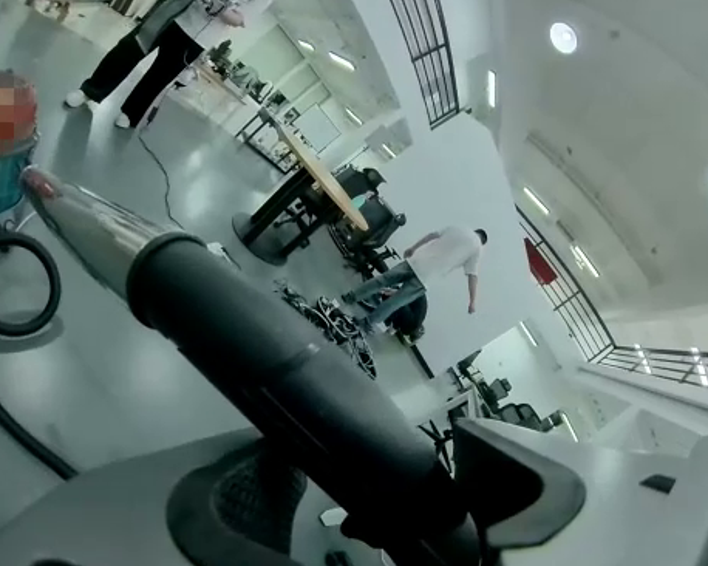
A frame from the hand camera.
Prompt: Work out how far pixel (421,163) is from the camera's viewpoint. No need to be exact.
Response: 416cm.

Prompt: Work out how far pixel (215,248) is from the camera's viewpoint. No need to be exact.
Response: 139cm.

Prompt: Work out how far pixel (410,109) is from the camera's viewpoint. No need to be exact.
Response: 390cm.

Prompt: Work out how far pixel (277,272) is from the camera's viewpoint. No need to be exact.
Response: 186cm.

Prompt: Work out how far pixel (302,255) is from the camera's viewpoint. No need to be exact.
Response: 250cm.

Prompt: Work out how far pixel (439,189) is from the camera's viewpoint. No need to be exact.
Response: 395cm.

